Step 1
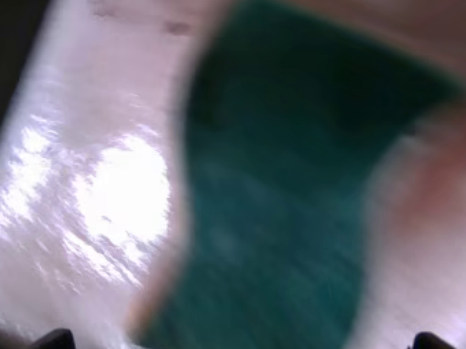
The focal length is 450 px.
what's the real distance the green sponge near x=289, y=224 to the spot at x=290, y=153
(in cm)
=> 2.4
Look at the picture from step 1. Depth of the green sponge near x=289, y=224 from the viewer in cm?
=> 14.9
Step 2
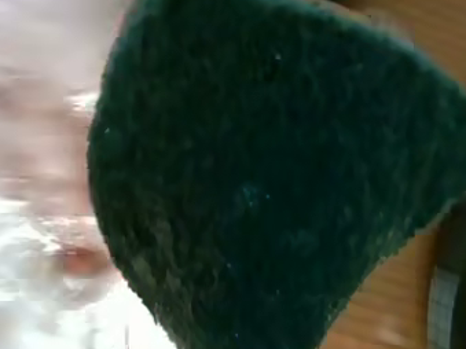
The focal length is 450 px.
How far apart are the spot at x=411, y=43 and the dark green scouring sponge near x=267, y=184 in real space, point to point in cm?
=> 16.5
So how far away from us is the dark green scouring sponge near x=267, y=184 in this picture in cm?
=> 7.3
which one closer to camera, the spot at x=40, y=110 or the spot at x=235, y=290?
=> spot at x=235, y=290
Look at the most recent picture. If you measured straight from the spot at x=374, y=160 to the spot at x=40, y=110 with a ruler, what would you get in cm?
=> 14.4
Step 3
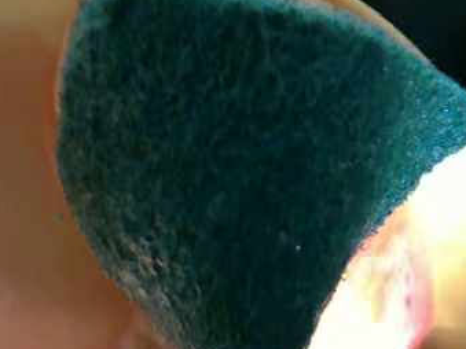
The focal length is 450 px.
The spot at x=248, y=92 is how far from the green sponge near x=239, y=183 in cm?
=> 1.5
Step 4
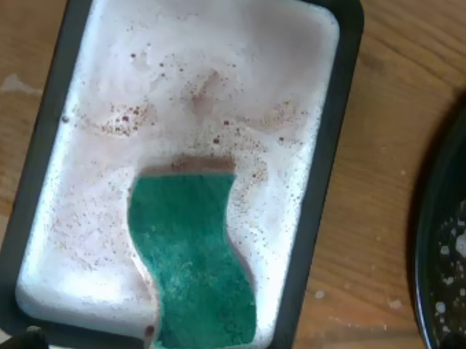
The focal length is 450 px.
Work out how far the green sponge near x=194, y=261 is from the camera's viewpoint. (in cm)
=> 28.3
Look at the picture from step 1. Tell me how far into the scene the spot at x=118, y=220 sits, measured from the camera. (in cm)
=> 15.4
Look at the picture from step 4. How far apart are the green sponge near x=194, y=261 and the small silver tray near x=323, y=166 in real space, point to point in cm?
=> 11.2
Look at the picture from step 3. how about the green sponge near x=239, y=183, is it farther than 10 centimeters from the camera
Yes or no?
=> no
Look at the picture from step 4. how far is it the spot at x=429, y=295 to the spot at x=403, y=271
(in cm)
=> 2.6
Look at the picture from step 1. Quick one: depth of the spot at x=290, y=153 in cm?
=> 14.3
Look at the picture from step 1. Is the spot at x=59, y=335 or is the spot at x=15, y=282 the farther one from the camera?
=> spot at x=15, y=282
